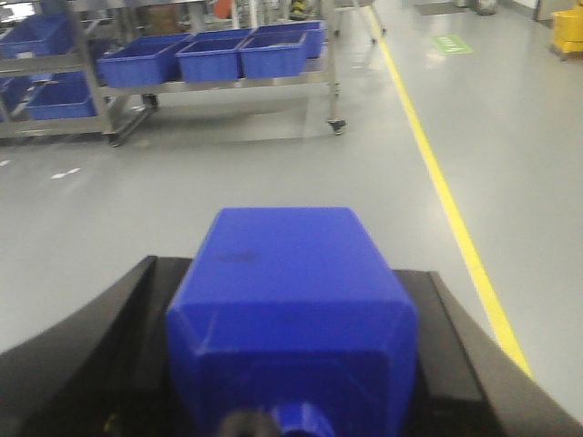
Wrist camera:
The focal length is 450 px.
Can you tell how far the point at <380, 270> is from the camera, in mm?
87 millimetres

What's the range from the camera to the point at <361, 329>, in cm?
7.3 centimetres

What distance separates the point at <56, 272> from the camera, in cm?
185.6 centimetres

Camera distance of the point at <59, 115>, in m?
2.867 metres

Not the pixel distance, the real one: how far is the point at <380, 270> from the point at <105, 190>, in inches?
98.9 inches

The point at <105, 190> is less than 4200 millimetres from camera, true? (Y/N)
Y

